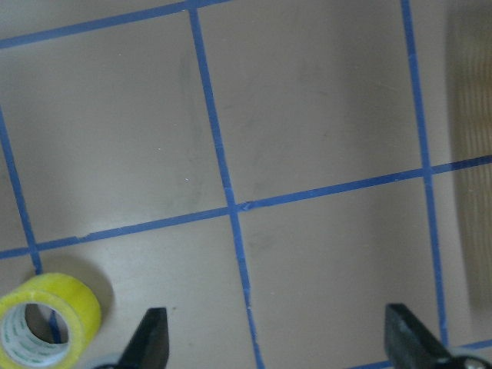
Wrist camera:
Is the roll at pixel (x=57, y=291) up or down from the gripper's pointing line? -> Down.
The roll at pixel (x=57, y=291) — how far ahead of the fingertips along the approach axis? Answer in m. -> 0.232 m.
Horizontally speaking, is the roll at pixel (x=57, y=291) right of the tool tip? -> No.
